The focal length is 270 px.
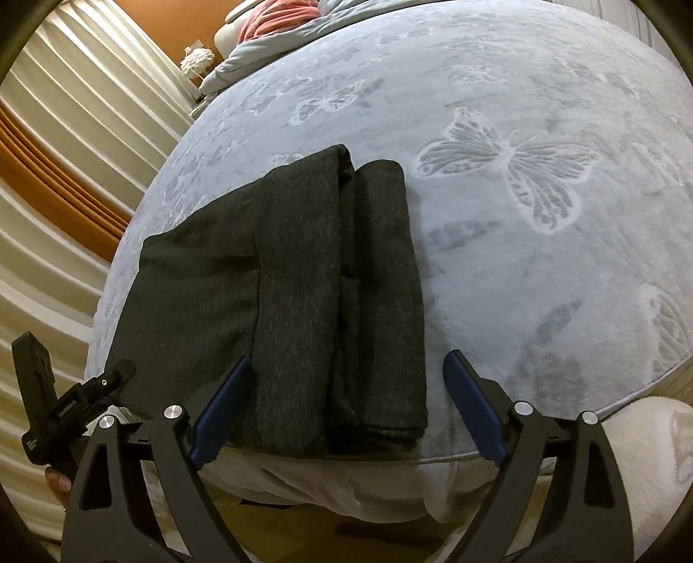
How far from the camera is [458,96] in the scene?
0.189 m

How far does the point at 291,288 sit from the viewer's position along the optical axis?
124 mm

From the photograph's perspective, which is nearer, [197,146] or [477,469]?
[477,469]

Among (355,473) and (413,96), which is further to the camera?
(413,96)

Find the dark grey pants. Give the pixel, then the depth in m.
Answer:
(277, 295), 0.126 m

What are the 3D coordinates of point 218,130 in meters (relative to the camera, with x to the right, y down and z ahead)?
(-0.294, -0.349, 0.495)

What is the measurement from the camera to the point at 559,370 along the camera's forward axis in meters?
0.082

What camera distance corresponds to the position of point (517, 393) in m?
0.088

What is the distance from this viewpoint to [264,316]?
0.408 feet

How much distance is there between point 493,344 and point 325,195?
109 millimetres

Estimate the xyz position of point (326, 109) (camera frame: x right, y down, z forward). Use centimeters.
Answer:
(-2.4, -21.1, 28.0)

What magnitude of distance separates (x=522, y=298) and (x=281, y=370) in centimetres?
11.3

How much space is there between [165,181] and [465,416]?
2.425 ft

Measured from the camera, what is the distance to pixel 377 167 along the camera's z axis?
0.154m

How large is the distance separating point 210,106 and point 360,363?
4.244 feet

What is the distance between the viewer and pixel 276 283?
12.9 cm

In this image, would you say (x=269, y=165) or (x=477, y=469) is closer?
(x=477, y=469)

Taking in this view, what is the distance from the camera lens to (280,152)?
26.9 centimetres
